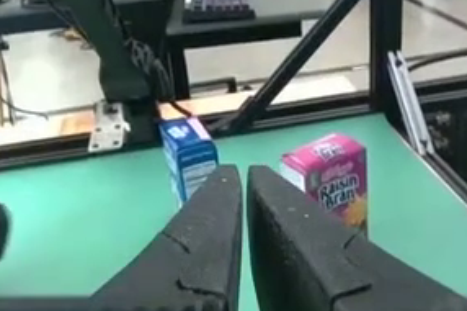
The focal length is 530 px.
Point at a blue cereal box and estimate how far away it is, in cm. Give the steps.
Pixel: (188, 148)
Opposite edges: (167, 164), (216, 152)
Apparent span = √((216 - 167)² + (164 - 152)²) = 50 px
Actual span ≈ 5.4 cm
Depth = focal length · actual span / apparent span = 530 · 5.4 / 50 = 57.2 cm
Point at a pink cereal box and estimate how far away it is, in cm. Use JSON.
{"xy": [324, 166], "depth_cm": 48.1}
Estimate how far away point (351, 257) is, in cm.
6.7
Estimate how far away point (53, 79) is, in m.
3.500
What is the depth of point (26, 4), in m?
1.153
